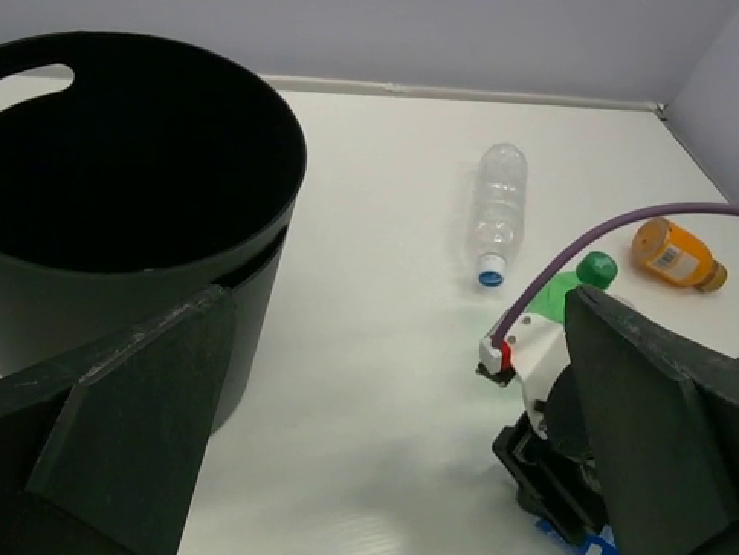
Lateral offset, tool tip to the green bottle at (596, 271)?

Right by 5.9in

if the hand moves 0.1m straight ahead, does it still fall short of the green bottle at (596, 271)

Yes

